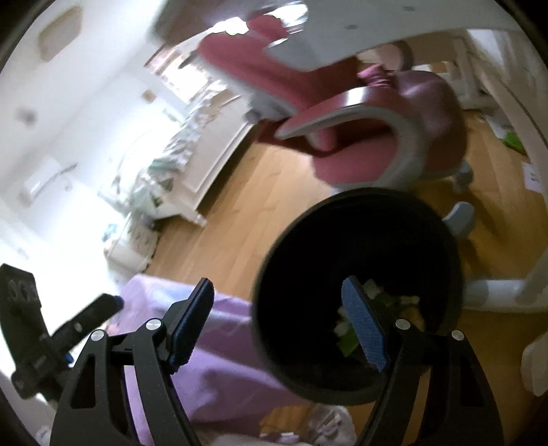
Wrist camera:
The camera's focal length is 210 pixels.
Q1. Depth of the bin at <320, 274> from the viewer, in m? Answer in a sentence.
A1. The depth of the bin at <320, 274> is 0.40 m.

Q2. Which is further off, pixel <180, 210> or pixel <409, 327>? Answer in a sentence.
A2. Between pixel <180, 210> and pixel <409, 327>, the object deeper in the scene is pixel <180, 210>.

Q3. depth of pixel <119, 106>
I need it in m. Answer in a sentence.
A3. From the lens, pixel <119, 106> is about 2.61 m away.

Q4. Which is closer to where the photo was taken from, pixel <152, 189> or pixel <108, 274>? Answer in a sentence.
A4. Depth-wise, of pixel <152, 189> and pixel <108, 274>, the nearer is pixel <152, 189>.

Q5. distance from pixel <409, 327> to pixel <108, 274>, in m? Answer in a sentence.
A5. The Euclidean distance from pixel <409, 327> to pixel <108, 274> measures 3.17 m.

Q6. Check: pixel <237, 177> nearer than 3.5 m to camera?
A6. Yes.

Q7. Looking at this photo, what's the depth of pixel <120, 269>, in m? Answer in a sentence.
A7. From the viewpoint of this photo, pixel <120, 269> is 2.36 m away.

